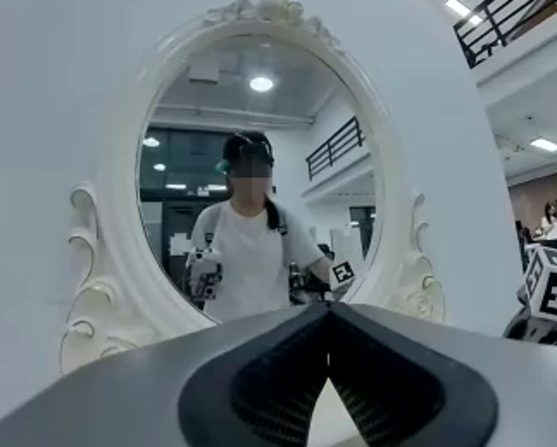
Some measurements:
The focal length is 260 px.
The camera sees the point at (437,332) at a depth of 78 millimeters.
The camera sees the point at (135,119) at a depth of 364 millimeters.
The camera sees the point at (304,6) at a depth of 488 millimeters.
